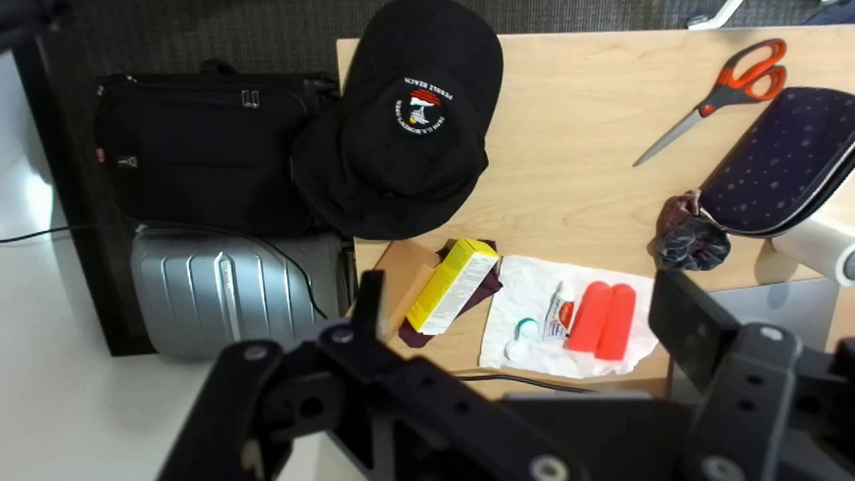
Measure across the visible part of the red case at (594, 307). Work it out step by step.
True size ≈ 10.8 cm
Edge pixels: (578, 351), (604, 282)
Apparent size = √((604 − 578)² + (351 − 282)²) = 74 px
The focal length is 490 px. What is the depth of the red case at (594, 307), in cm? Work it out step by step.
Distance = focal length × true size ÷ apparent size = 490 × 10.8 ÷ 74 = 71.5 cm
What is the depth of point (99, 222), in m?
1.332
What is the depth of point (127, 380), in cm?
129.3
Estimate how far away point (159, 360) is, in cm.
137.0
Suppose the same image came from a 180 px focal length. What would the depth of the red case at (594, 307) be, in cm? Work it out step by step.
Distance = focal length × true size ÷ apparent size = 180 × 10.8 ÷ 74 = 26.3 cm
